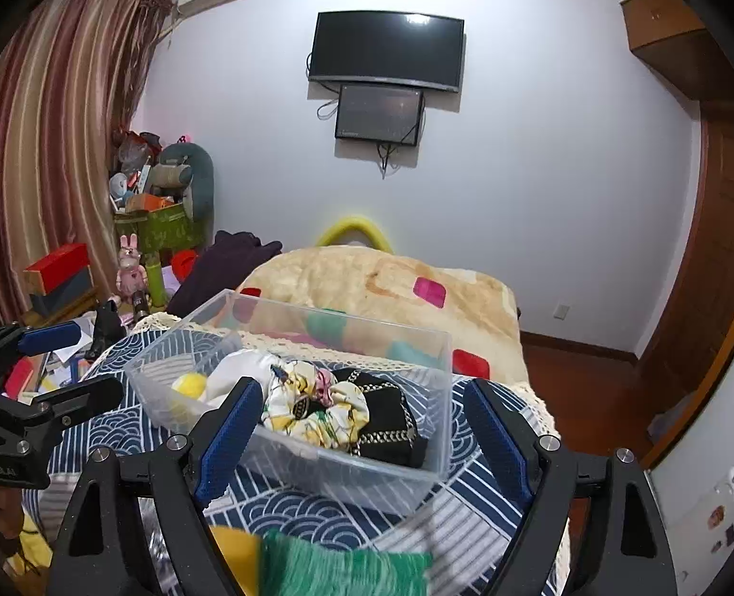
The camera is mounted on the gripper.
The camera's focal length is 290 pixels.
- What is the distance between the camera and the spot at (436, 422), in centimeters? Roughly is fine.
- 20 centimeters
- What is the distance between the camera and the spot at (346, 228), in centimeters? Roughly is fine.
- 149 centimeters
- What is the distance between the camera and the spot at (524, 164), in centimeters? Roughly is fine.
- 120 centimeters
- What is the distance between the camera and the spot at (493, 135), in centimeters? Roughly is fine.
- 118 centimeters
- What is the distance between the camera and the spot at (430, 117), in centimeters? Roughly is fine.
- 120 centimeters
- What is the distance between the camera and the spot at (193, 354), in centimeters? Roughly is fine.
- 26 centimeters
